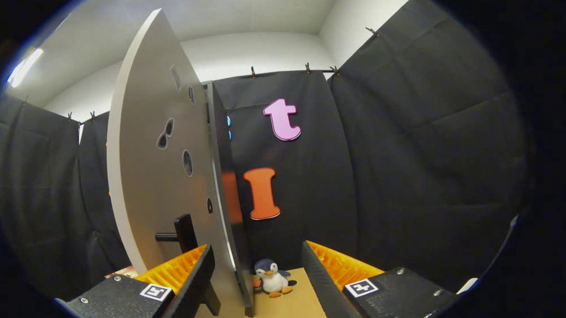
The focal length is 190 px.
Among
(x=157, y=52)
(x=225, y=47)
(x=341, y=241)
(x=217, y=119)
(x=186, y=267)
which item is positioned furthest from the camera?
(x=225, y=47)

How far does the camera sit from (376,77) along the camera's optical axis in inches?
25.31

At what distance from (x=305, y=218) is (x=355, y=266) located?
0.73m

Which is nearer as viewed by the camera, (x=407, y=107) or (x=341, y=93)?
(x=407, y=107)

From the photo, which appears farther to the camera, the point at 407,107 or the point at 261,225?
the point at 261,225

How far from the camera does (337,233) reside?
2.537 ft

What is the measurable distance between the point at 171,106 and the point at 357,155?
31.67 inches

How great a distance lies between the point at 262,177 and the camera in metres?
0.81

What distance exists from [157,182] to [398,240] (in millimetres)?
781

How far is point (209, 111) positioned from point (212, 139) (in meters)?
0.09

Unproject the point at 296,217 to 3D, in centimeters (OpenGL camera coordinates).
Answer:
(6.4, -29.4, -78.4)

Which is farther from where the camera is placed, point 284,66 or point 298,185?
point 284,66

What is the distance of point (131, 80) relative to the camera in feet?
0.34

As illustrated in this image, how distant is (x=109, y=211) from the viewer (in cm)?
67.6

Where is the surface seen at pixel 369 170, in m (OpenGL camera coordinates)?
(0.384, -0.052, -0.758)

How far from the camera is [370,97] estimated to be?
2.322 feet

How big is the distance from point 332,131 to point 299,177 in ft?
0.98

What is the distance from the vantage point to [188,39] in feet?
4.29

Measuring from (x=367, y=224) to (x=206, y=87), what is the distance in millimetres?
876

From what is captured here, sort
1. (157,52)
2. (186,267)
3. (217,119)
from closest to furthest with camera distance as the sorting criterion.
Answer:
(186,267) < (157,52) < (217,119)

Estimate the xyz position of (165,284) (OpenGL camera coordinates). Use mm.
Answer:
(-62, -80, -64)

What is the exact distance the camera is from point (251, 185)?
79.7cm

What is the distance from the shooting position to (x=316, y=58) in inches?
56.19
